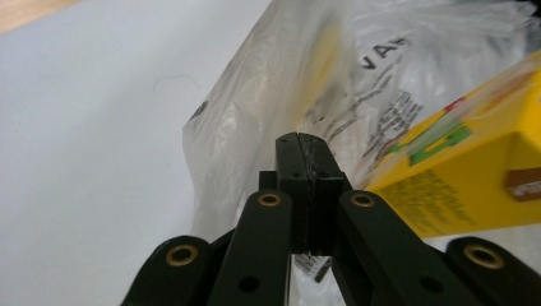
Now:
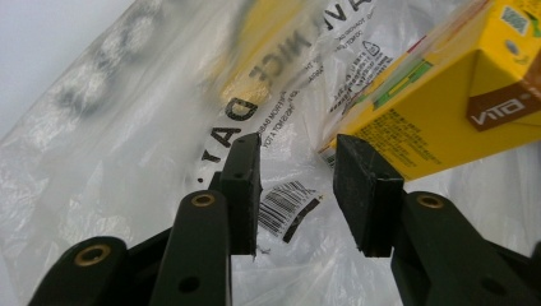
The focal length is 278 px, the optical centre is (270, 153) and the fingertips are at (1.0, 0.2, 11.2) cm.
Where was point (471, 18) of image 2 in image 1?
[511, 92]
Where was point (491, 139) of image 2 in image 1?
[529, 210]
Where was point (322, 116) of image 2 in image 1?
[355, 161]
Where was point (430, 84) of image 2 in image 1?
[469, 153]
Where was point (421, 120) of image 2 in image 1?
[458, 183]
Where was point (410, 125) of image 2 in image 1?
[446, 186]
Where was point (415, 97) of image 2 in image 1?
[454, 162]
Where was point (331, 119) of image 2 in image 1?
[363, 164]
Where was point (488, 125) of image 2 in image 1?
[525, 197]
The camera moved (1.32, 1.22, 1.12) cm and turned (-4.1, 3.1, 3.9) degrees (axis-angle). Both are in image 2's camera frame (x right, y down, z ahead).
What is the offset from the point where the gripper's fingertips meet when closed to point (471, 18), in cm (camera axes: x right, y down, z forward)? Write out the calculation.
In image 1: (511, 92)
Lens distortion: small
Without the rotation = (511, 92) rotated by (4.1, -3.1, -3.9) degrees = (485, 58)
Parallax in y = 58 - 18 = 40 px
Pixels from centre = 58 - 153 = -95 px
Depth = (focal length * move down - pixels from centre * move ahead) / parallax = (278 * 1.22 - (-95) * 1.12) / 40 = (339.16 - (-106.4)) / 40 = 445.56 / 40 = 11.1 cm
Right of the camera = (x - centre x) * depth / focal length = (471 - 270) * 11.1 / 278 = 8.0 cm
Down from the camera = (y - centre y) * depth / focal length = (18 - 153) * 11.1 / 278 = -5.4 cm
From the fingertips = (right, down, depth) - fingertips = (8.0, -5.4, 11.1) - (1.0, 0.2, 11.2) = (7.0, -5.6, -0.1) cm
If I closed now, would that point be between the fingertips? no
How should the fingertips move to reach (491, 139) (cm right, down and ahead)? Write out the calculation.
In image 1: (529, 210)
Lens distortion: small
Without the rotation = (529, 210) rotated by (4.1, -3.1, -3.9) degrees = (502, 171)
Parallax in y = 171 - 139 = 32 px
Pixels from centre = 171 - 153 = 18 px
Depth = (focal length * move down - pixels from centre * move ahead) / parallax = (278 * 1.22 - 18 * 1.12) / 32 = (339.16 - 20.16) / 32 = 319 / 32 = 10.0 cm
Right of the camera = (x - centre x) * depth / focal length = (491 - 270) * 10.0 / 278 = 7.9 cm
Down from the camera = (y - centre y) * depth / focal length = (139 - 153) * 10.0 / 278 = -0.5 cm
From the fingertips = (right, down, depth) - fingertips = (7.9, -0.5, 10.0) - (1.0, 0.2, 11.2) = (6.9, -0.7, -1.2) cm
If I closed now, would that point be between the fingertips? no
